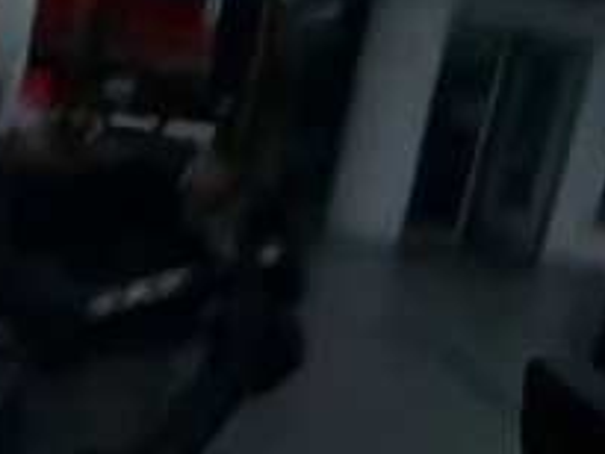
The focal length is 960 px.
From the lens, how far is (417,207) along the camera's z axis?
4632mm

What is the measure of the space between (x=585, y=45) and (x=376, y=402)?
226.3 centimetres

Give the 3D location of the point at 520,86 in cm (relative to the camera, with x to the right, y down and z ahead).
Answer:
(101.0, -65.6, 462.2)

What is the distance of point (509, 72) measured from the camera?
15.121ft

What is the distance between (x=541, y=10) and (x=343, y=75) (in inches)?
37.96

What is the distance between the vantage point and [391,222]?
15.180ft

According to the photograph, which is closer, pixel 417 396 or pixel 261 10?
pixel 417 396

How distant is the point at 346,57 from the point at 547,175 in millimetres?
1107

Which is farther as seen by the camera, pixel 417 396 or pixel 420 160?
pixel 420 160

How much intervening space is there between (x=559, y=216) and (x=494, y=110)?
59.8 cm

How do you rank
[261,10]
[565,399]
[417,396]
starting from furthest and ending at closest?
[261,10]
[417,396]
[565,399]

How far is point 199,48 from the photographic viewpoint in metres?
4.32

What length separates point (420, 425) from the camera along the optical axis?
315.5 centimetres

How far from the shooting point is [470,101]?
4609 mm

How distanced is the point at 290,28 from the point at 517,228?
144.1 cm

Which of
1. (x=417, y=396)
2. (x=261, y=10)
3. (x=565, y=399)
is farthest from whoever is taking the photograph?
(x=261, y=10)

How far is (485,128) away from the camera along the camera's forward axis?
462.4 centimetres

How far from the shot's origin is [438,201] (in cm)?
464.2

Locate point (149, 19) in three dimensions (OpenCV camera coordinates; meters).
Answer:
(-0.687, -0.925, 4.217)

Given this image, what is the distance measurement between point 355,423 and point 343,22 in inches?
84.38

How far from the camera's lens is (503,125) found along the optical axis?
463.5cm

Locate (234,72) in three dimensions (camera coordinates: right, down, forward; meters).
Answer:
(-0.320, -0.714, 4.416)
